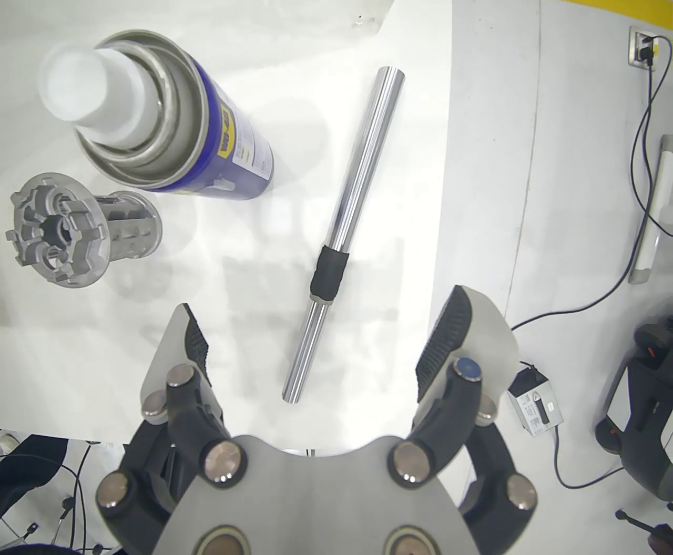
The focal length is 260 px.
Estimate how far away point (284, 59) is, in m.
0.14
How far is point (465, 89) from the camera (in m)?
0.66
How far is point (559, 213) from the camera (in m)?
0.73
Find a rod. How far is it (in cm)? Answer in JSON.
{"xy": [364, 167], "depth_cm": 15.4}
